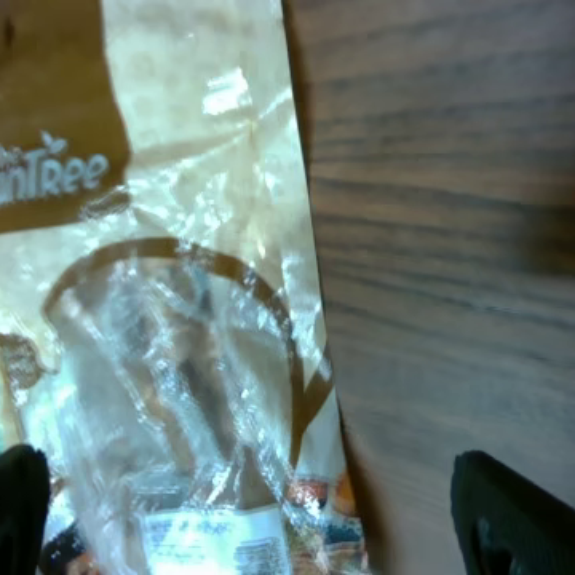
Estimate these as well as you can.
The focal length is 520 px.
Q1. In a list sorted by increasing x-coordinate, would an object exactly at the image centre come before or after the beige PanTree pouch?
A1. after

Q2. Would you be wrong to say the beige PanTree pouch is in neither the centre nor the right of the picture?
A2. no

